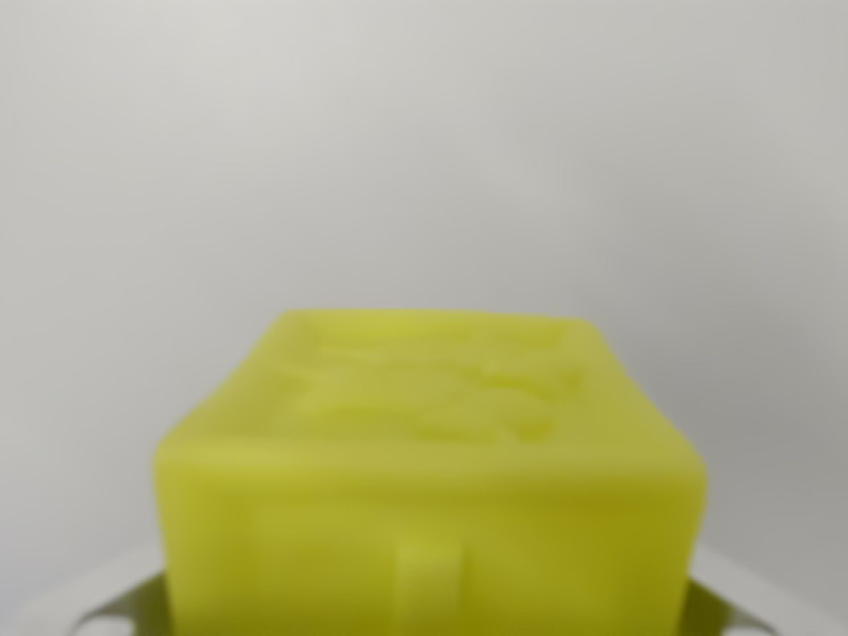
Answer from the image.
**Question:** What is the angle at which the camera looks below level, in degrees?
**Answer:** 74°

